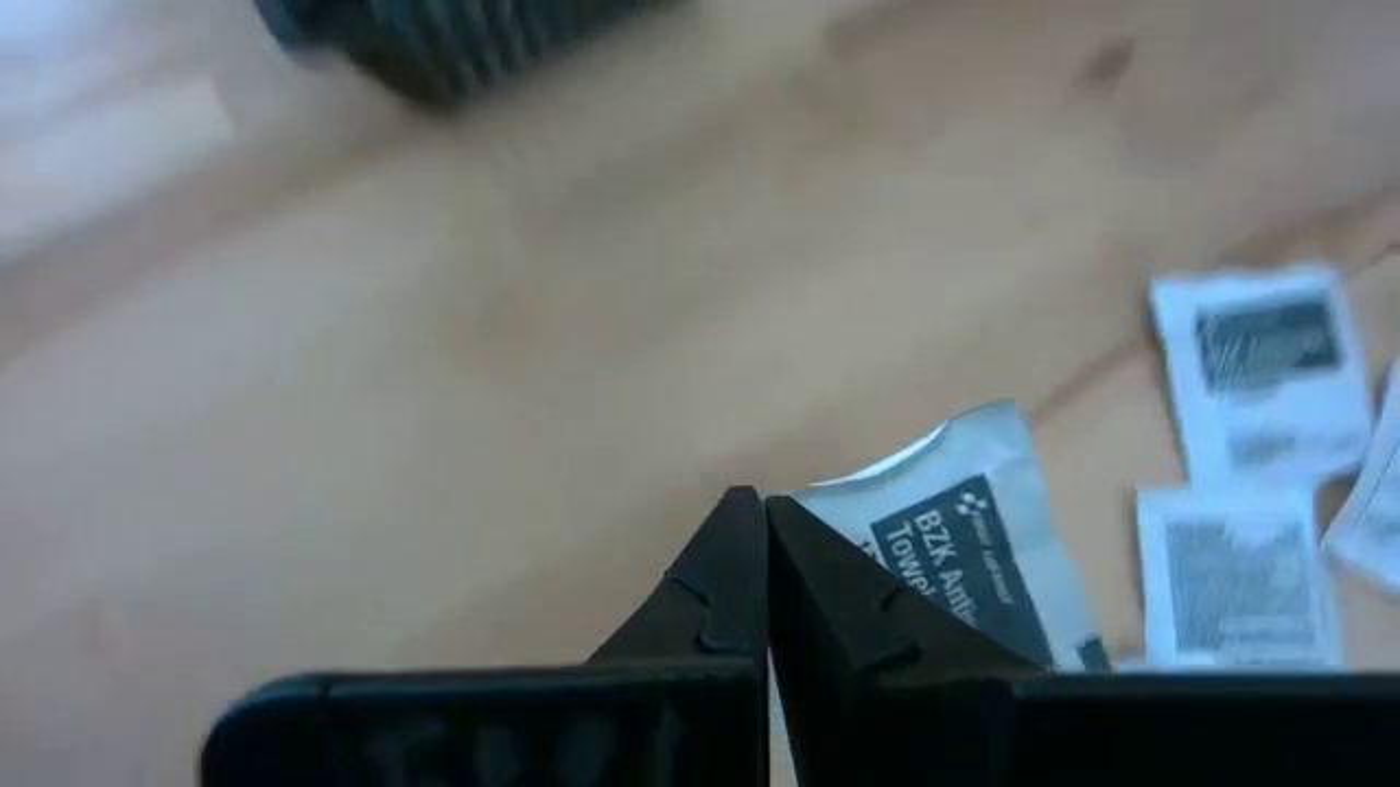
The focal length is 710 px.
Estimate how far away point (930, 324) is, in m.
0.18
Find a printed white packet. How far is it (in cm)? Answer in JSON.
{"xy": [1237, 582], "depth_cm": 17.4}
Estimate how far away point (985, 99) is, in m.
0.19
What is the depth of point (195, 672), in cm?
16.5
